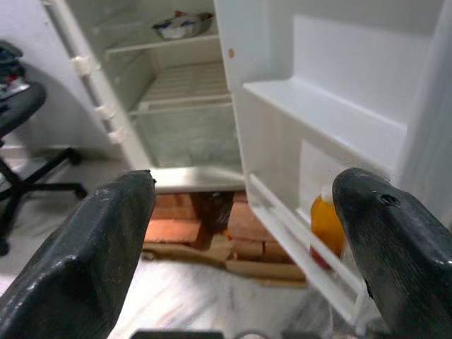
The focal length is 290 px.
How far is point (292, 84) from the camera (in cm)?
46.7
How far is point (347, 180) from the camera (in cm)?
9.4
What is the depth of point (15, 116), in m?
1.03
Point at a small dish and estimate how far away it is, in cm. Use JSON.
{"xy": [182, 24], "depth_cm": 67.1}
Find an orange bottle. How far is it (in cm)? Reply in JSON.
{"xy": [328, 226], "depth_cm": 47.3}
